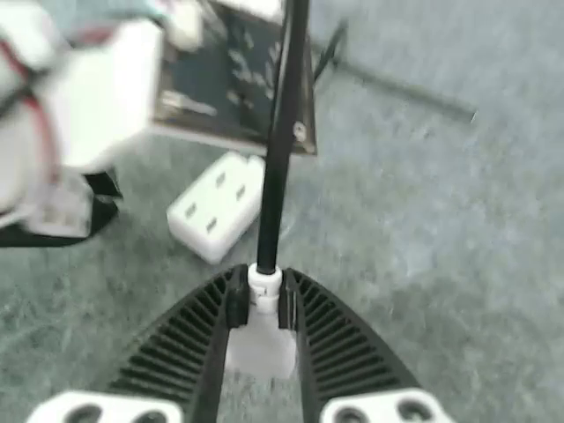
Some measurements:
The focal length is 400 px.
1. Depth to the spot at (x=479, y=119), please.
About 241 millimeters from the camera.
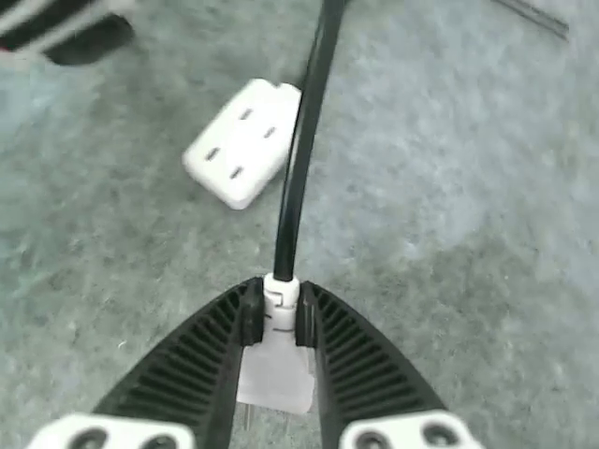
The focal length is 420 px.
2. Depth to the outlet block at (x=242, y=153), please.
About 180 millimeters from the camera.
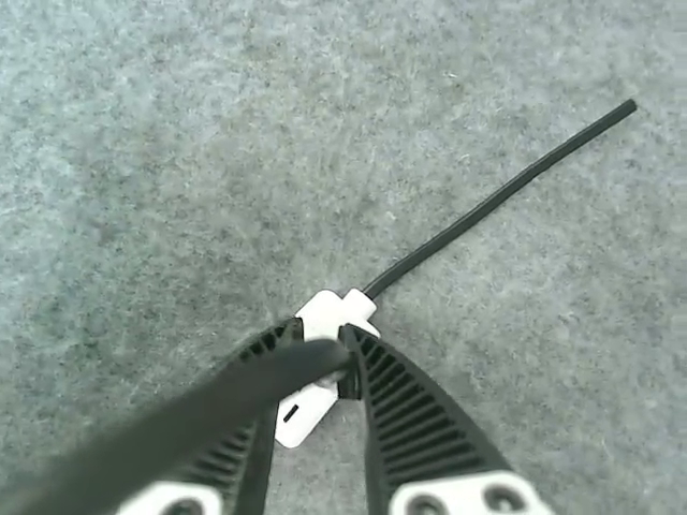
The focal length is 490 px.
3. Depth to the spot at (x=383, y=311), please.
About 196 millimeters from the camera.
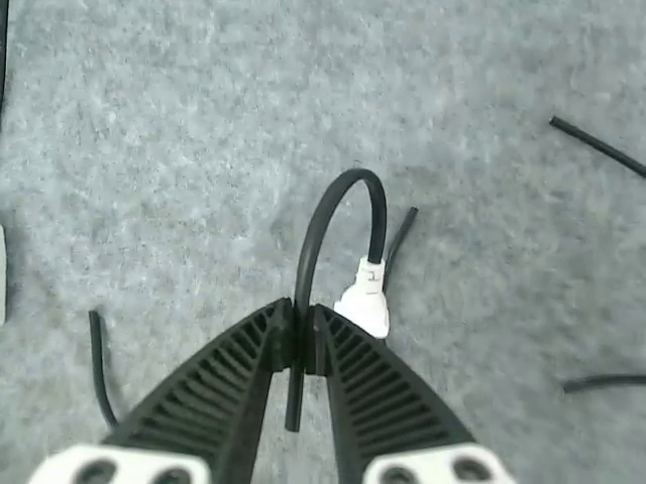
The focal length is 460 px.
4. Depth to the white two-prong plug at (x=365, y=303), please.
About 195 millimeters from the camera.
